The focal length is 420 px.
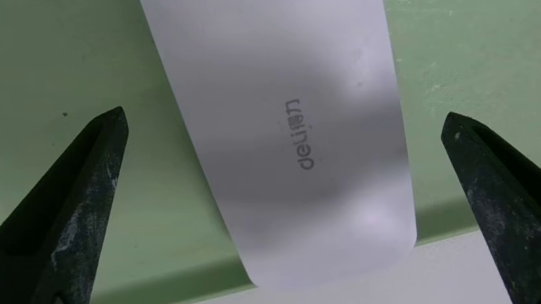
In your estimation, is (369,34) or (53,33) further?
(53,33)

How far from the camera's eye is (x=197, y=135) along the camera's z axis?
119 millimetres

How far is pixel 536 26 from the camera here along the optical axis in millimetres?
145

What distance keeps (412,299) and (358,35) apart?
13.9 cm

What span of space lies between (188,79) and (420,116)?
3.48 inches

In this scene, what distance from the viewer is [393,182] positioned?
5.17 inches

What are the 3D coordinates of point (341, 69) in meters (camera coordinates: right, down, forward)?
(0.019, -0.022, 0.113)

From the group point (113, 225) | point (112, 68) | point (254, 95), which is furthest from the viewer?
point (113, 225)

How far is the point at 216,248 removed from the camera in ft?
0.57

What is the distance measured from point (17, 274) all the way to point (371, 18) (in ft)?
0.32

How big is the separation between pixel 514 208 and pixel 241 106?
0.225 ft

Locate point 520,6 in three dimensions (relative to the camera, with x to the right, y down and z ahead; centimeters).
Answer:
(8.3, -4.9, 14.2)

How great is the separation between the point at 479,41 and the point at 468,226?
7.1 centimetres

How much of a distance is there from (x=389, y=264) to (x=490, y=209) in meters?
0.06

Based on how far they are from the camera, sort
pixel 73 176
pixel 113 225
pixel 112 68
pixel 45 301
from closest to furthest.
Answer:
pixel 45 301
pixel 73 176
pixel 112 68
pixel 113 225

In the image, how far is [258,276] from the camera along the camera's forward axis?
0.15m

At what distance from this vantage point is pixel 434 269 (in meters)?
0.19

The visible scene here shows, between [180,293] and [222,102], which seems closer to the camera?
[222,102]

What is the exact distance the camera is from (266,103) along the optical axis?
115 mm

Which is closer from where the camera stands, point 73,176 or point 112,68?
point 73,176

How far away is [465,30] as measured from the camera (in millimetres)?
144

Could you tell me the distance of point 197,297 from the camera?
0.17 m

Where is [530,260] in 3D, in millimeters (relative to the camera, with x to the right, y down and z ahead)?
(52, 22, 86)
